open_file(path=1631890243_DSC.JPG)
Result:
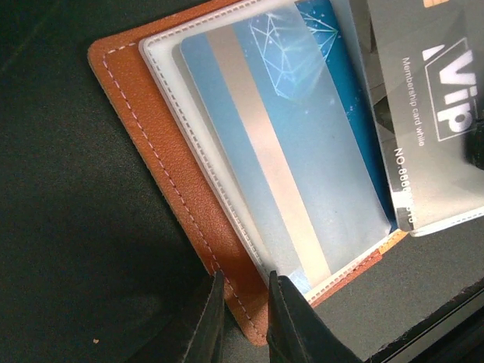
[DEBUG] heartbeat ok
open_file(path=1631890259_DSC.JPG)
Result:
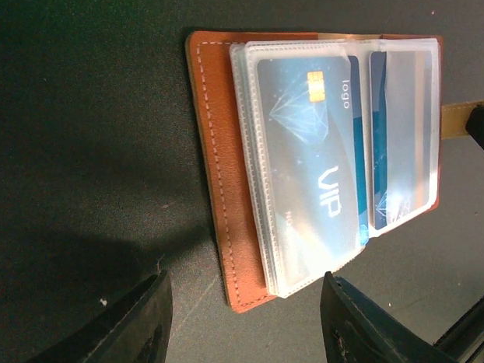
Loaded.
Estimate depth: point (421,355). 5.1 cm.
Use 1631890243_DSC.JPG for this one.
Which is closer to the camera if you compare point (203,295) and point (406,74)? Point (203,295).
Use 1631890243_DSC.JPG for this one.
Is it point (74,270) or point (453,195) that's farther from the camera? Point (453,195).
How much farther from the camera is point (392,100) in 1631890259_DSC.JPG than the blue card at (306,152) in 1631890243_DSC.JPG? 4.6 cm.
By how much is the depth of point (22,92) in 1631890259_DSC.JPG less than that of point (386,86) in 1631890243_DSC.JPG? 2.1 cm.
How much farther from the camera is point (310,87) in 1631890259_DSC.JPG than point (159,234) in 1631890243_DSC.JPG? 2.2 cm.
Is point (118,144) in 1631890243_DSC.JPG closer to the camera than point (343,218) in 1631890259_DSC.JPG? Yes.
